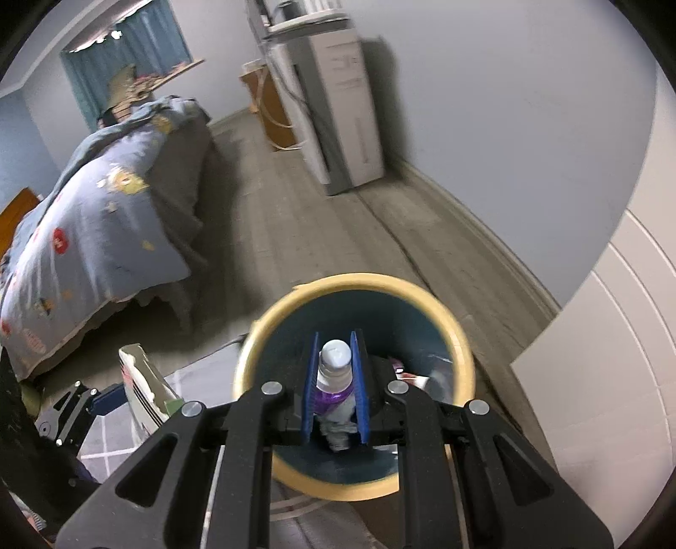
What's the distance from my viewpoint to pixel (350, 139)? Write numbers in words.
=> Seventy-seven centimetres.
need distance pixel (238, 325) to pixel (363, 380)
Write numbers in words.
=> Sixty-four centimetres.
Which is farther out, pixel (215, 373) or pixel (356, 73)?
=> Pixel (356, 73).
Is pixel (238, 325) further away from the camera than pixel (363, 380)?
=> Yes.
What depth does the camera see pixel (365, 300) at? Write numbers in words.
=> Thirty-four centimetres.
